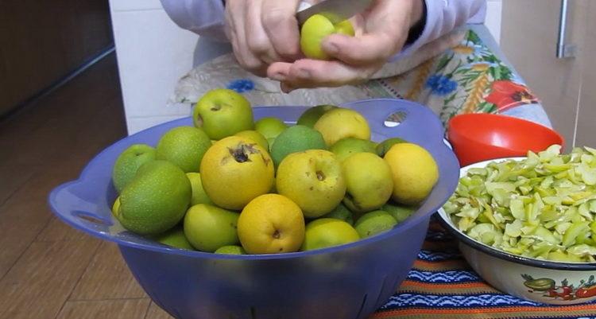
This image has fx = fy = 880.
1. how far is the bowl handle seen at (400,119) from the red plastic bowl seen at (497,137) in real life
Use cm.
20.3
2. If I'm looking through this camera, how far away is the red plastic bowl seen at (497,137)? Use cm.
106.7
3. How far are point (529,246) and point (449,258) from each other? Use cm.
10.0
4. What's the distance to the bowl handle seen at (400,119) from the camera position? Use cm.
91.6
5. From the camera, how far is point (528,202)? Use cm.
85.5
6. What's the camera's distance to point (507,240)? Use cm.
83.1
